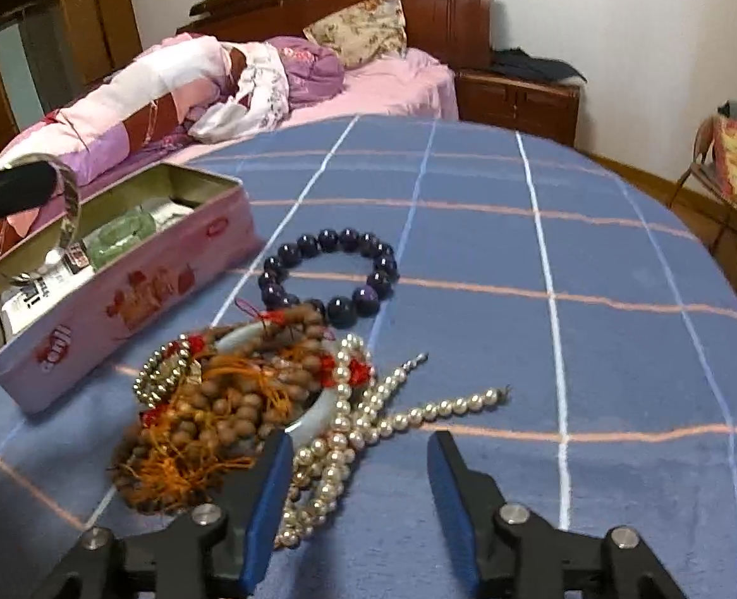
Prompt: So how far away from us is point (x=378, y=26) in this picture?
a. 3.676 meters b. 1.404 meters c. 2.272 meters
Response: b

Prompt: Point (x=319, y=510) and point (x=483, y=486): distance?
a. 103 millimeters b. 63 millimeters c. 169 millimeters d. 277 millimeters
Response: b

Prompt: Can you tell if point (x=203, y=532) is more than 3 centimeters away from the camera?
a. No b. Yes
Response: b

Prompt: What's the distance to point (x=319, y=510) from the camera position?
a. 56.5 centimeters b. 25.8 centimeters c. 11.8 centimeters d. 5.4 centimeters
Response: c

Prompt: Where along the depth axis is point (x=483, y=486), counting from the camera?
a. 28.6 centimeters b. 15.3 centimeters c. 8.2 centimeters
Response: c

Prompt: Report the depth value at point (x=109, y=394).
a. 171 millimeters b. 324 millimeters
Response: a

